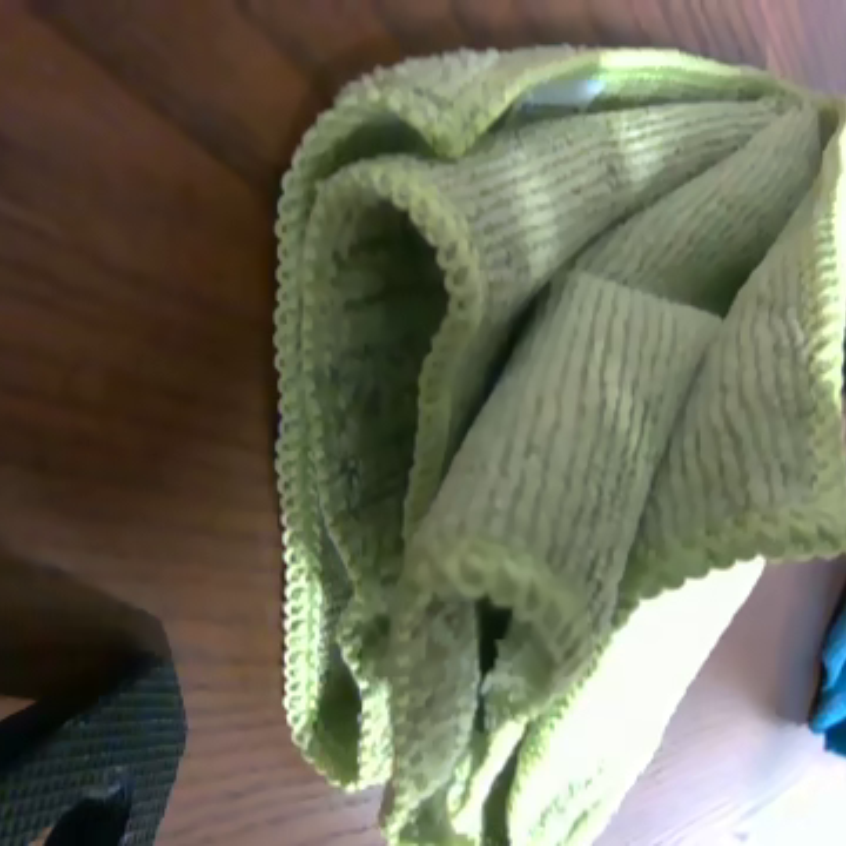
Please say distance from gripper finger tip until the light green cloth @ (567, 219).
Around 6.0 centimeters, I'd say.
